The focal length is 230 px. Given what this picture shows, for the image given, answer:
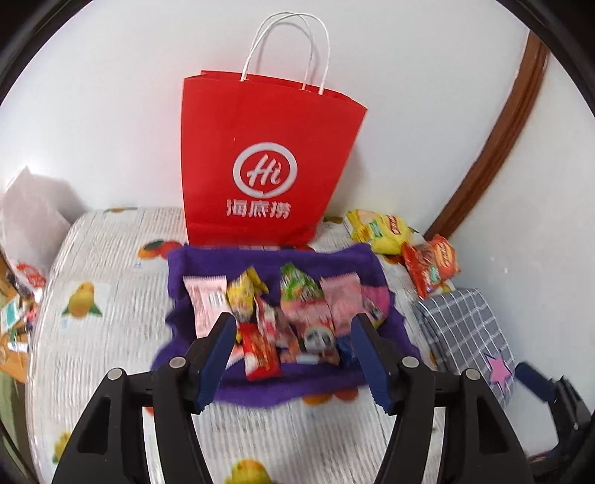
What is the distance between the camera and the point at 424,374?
65mm

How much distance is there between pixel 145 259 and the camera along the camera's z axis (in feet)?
1.053

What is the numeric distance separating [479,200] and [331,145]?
54.7 centimetres

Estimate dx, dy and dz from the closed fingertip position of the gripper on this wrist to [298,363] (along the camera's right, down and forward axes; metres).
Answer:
(0.006, 0.096, 0.133)

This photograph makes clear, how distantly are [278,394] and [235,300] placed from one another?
12.4 centimetres

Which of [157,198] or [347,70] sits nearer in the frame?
[347,70]

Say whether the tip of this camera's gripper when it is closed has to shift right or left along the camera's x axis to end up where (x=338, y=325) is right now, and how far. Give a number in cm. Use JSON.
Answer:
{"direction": "right", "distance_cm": 5.6}

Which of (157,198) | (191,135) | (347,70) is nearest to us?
(191,135)

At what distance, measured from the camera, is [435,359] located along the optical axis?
32.4 cm

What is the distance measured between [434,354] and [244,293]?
0.340 metres

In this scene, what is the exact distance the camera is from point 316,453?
0.203 metres

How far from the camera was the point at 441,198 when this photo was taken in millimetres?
556

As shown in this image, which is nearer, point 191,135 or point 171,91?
point 191,135

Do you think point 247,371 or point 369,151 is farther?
point 369,151

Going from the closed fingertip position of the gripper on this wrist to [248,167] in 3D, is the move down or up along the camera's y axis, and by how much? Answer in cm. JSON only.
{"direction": "up", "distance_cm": 15.1}

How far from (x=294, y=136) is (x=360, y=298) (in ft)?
0.714

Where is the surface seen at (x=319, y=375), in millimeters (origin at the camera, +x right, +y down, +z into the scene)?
(32, 146, 260)

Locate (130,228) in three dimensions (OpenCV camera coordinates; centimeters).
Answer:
(-30.8, -5.8, 35.0)

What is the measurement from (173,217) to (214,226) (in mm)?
129

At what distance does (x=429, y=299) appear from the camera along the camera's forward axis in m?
0.392

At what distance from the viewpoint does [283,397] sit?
22.7 centimetres

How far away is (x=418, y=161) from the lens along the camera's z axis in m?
0.443

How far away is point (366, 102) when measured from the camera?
321mm

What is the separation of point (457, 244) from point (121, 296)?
84.6 cm

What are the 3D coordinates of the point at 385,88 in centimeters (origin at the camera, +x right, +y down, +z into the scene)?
(16.2, -30.1, 29.8)

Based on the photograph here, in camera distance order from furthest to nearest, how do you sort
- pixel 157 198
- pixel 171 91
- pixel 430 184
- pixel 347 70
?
pixel 430 184
pixel 157 198
pixel 347 70
pixel 171 91

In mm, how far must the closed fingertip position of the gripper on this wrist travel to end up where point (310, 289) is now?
188
